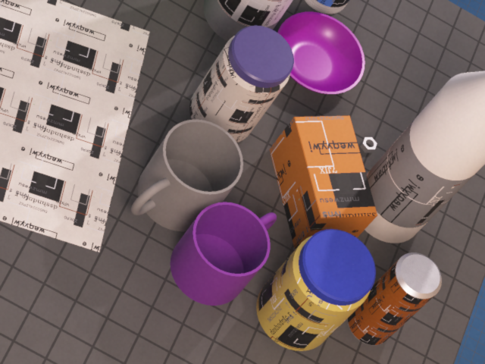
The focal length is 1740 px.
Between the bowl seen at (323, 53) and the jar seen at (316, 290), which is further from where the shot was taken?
the bowl

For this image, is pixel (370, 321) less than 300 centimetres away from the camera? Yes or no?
yes

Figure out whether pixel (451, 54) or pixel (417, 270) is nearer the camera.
pixel (417, 270)

